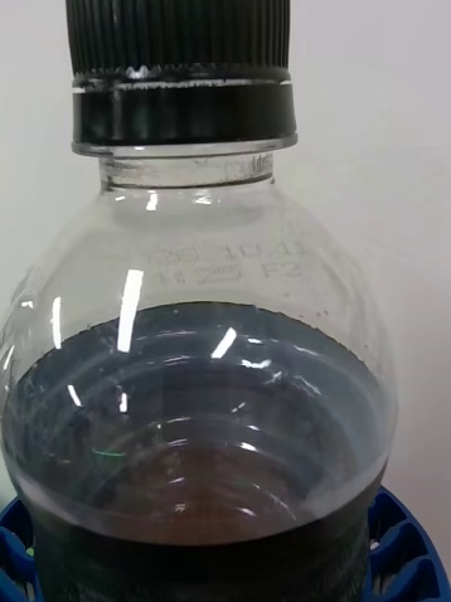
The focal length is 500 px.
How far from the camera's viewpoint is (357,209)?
0.255 meters

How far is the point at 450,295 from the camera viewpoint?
0.265 metres

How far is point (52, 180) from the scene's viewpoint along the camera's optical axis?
0.890ft

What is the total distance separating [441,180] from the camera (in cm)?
24.4

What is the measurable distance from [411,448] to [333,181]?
0.569 ft

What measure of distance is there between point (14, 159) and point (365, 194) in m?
0.191

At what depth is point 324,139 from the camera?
0.246 m

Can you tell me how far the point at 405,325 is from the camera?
0.908 feet

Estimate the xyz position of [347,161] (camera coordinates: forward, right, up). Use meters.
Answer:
(0.247, 0.060, 0.068)

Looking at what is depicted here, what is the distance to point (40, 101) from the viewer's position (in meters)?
0.257

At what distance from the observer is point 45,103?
257 millimetres

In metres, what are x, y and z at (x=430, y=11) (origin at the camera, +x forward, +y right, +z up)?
(0.220, 0.089, 0.126)

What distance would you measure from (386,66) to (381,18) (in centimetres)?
2.0

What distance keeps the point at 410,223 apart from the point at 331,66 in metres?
0.085

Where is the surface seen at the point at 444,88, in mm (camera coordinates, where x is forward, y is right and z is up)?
(229, 99, 96)

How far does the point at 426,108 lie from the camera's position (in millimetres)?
233

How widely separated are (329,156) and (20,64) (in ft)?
0.544

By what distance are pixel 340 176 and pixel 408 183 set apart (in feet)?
0.107
